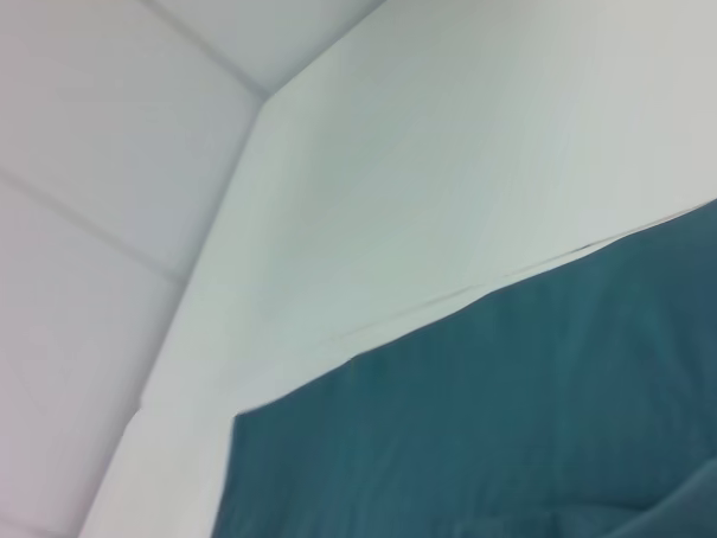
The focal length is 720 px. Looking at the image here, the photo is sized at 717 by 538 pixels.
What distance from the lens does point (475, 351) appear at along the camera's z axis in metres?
0.51

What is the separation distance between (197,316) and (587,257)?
634 millimetres

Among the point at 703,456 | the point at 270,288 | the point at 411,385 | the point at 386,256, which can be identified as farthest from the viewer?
the point at 270,288

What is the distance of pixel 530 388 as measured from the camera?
450 millimetres

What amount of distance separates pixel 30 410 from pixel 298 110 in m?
0.57

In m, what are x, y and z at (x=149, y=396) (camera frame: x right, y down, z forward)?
(-0.279, 0.171, 0.967)

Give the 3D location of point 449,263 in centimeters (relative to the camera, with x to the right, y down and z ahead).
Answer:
(7.5, -0.4, 58.8)

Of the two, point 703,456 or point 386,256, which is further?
point 386,256

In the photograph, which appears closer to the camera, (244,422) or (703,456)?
(703,456)

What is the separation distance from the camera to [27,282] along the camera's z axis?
0.96m

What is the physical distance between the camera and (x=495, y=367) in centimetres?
48.3

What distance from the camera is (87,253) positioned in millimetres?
1015

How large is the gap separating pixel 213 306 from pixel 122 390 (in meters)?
0.18

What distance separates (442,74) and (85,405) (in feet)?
2.07

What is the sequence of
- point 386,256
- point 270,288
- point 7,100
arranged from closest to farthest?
point 386,256
point 270,288
point 7,100

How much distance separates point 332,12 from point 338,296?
0.57m

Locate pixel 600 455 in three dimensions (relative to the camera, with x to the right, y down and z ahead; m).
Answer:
(0.129, 0.100, 0.387)

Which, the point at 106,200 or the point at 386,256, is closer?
the point at 386,256

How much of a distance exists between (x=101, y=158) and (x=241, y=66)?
296 millimetres

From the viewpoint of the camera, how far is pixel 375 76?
936 millimetres

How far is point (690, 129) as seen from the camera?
46.2cm

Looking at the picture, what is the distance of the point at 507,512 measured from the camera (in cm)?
41.5

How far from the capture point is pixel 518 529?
40.3cm
